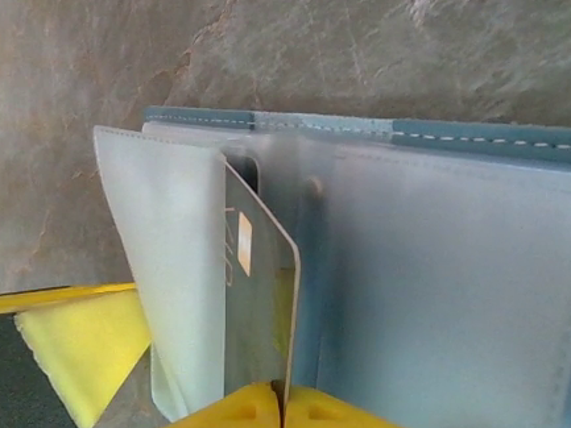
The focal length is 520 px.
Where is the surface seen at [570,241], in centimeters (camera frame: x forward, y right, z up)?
(6.9, 3.8, -0.4)

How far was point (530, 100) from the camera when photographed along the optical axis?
80mm

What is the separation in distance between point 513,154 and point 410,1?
36 millimetres

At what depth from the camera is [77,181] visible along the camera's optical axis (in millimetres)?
243

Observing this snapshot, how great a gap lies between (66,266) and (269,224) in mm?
201

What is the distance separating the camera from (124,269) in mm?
204

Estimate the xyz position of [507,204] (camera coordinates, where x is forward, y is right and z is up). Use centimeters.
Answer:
(7.6, 3.3, 0.1)

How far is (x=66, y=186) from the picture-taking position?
25.6cm

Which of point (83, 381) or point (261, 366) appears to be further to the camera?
point (83, 381)

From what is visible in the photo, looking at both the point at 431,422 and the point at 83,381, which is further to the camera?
the point at 83,381

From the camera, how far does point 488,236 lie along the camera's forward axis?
0.078m

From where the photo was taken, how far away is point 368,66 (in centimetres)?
10.4

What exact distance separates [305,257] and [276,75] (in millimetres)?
46

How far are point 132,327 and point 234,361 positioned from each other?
1.68 inches

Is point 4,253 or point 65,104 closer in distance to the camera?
point 65,104

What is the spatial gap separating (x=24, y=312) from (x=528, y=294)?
0.115m

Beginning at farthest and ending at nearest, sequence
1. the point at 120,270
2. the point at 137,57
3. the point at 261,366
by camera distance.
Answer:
the point at 120,270 > the point at 137,57 > the point at 261,366

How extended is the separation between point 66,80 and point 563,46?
23.0 cm

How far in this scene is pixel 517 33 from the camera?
8.1 cm

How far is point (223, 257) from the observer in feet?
0.408

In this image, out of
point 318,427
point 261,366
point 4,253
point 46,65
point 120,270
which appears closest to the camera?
point 318,427

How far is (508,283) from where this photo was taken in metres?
0.076

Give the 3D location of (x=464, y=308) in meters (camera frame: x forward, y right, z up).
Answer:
(0.082, 0.029, -0.015)
